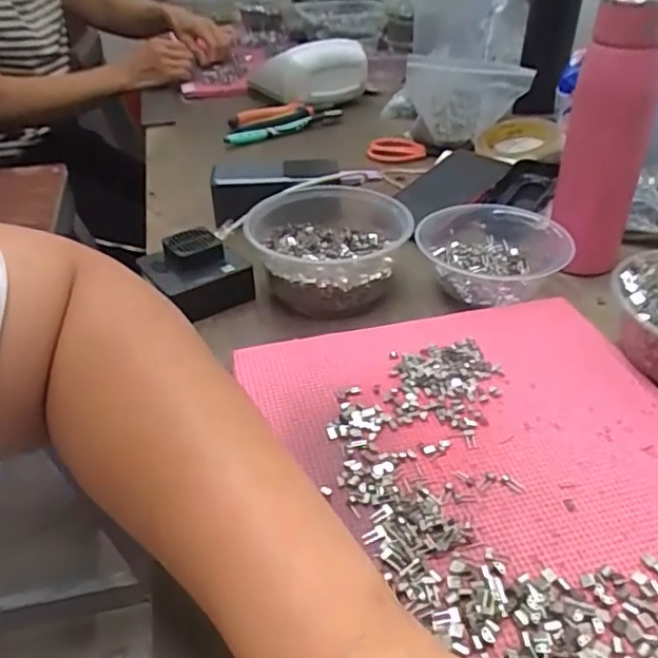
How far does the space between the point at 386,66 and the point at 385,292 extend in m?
0.660

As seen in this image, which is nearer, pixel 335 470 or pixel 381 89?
pixel 335 470

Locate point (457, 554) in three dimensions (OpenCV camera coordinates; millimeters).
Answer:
(64, 113, 302)

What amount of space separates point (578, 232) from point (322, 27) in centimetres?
81.1

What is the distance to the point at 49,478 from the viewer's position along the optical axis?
118.8cm

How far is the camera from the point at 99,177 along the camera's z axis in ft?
3.382

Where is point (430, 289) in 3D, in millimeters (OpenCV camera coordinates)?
(92, -36, 545)

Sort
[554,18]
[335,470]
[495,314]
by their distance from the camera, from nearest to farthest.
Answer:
[335,470] < [495,314] < [554,18]

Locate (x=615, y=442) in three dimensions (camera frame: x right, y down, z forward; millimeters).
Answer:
(173, 68, 364)

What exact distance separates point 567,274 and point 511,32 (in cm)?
50.1

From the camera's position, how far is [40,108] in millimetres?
1030

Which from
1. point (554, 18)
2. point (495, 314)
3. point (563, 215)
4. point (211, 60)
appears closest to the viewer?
point (495, 314)

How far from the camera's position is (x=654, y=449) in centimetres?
35.7

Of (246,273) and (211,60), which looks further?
(211,60)

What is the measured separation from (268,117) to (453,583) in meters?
0.741

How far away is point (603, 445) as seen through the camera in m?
0.363

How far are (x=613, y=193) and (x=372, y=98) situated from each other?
0.603 meters

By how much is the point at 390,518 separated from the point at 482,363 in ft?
0.467

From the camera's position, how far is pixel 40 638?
96.2 cm

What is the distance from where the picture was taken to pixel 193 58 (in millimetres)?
1126

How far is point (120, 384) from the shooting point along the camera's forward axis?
239 millimetres

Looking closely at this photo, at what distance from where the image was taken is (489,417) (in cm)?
38.1

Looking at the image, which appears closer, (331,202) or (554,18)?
(331,202)
